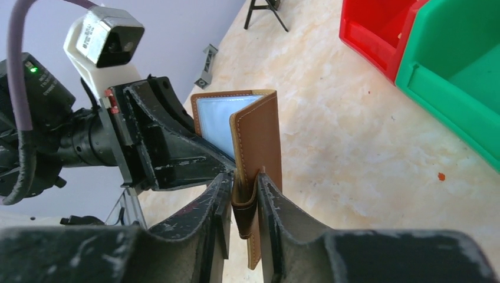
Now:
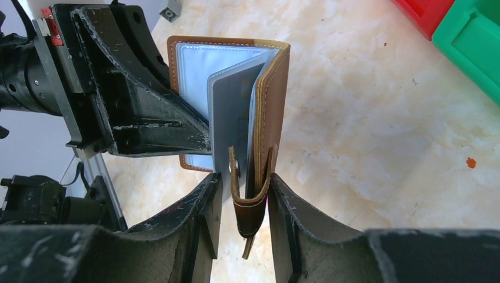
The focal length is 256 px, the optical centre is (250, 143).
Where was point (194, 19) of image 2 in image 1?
[221, 85]
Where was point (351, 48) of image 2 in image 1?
[344, 97]
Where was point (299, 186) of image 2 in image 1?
[308, 211]
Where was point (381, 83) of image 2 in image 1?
[368, 121]
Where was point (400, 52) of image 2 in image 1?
[380, 97]
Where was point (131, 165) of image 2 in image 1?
[165, 209]
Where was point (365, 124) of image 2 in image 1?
[358, 154]
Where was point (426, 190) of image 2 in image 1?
[409, 203]
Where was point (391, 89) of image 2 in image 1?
[376, 125]
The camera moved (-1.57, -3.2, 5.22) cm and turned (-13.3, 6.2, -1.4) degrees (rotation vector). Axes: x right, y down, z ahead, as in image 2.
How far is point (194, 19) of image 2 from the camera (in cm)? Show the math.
In image 1: (221, 85)
Lens distortion: small
With the camera's turn undone = (221, 85) rotated by (13.3, -6.2, 1.4) degrees = (191, 15)
Disparity in y = 15 − 19 = -4 px, too small to triangulate
Depth by eye ≈ 48.4 cm
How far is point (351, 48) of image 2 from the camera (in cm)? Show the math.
In image 1: (344, 97)
Lens distortion: small
With the camera's turn undone = (344, 97) rotated by (13.3, -6.2, 1.4) degrees = (321, 37)
Disparity in x = 321 − 351 = -30 px
Pixels from centre = 321 − 250 = 71 px
Depth = (focal length × move right − pixels from centre × move ahead) ÷ disparity = (256 × (-1.57) − 71 × 5.22) ÷ (-30) = (-401.92 − 370.62) ÷ (-30) = -772.54 ÷ (-30) = 25.8 cm
